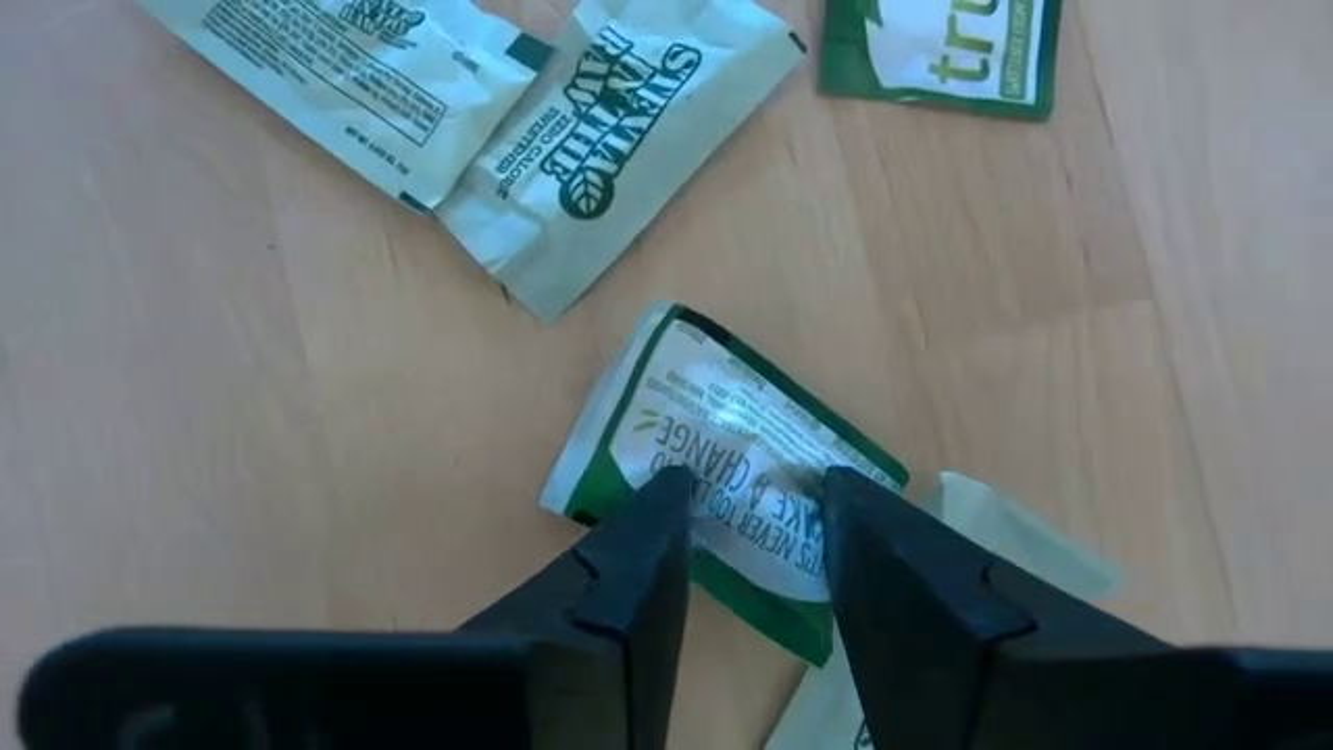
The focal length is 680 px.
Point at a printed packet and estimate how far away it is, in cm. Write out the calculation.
Location: (696, 405)
Opposite edges: (693, 552), (792, 383)
Size in the image = sqrt((792 - 693)^2 + (552 - 383)^2) = 196 px
Physical size ≈ 3.2 cm
Distance from the camera = focal length * physical size / size in the image = 680 * 3.2 / 196 = 11.1 cm
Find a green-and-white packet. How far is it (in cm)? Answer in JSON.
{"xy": [1079, 571], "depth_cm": 11.3}
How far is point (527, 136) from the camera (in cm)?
10.8
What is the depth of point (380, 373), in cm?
11.0
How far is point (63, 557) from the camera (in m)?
0.108
